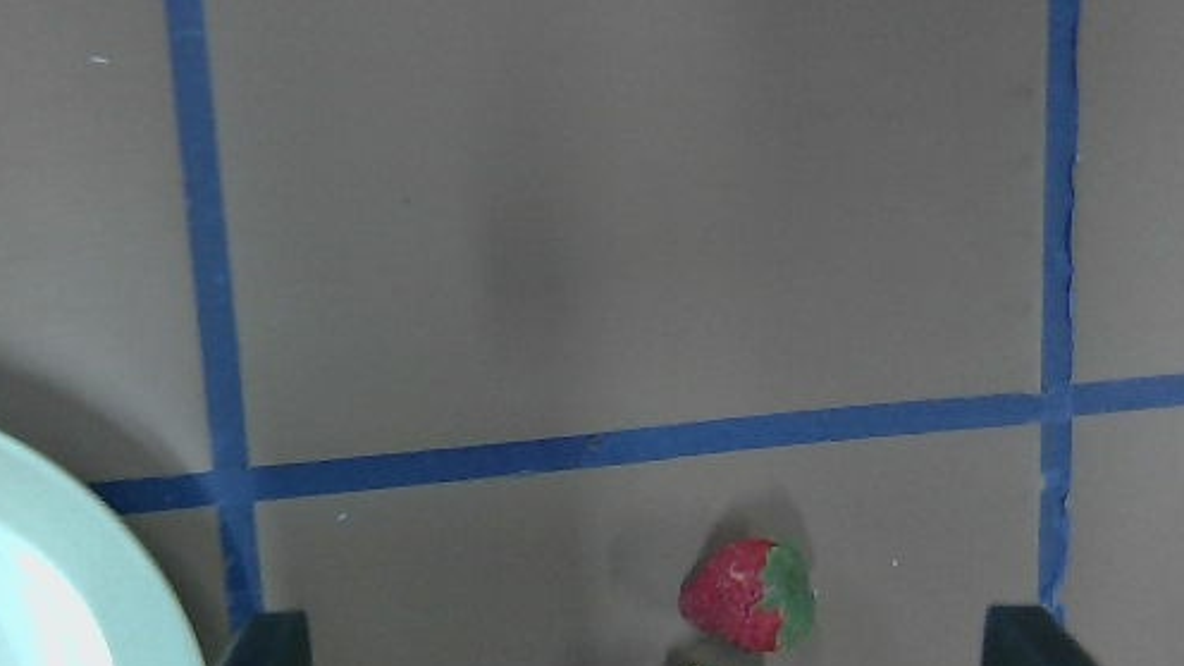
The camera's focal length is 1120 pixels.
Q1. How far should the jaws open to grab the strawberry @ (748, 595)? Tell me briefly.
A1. Approximately 3.7 cm.

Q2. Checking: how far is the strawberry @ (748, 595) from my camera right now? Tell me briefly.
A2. Roughly 30.2 cm.

